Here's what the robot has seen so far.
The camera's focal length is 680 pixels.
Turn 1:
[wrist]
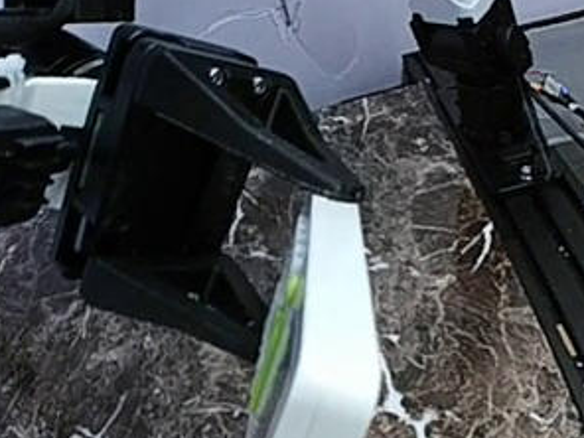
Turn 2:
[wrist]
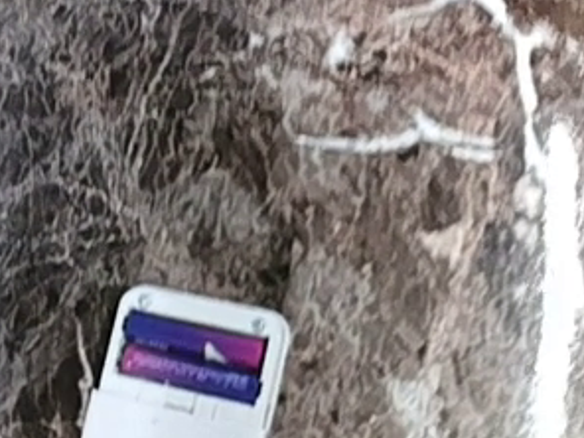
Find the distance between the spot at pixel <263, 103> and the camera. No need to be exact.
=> Looks like 0.24m.
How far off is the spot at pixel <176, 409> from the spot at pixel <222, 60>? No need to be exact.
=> About 0.12m.
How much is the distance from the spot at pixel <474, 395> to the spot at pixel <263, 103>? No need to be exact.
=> Close to 0.12m.
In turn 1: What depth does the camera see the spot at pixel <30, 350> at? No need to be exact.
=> Looks like 0.57m.
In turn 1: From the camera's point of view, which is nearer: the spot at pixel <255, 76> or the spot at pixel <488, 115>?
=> Should be the spot at pixel <255, 76>.
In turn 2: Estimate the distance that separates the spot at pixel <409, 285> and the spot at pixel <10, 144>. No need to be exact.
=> ~0.15m
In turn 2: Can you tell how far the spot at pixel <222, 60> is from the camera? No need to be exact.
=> It's roughly 0.24m from the lens.
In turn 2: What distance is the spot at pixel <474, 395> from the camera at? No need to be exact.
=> 0.21m from the camera.
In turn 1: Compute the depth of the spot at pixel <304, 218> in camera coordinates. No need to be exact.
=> Close to 0.19m.
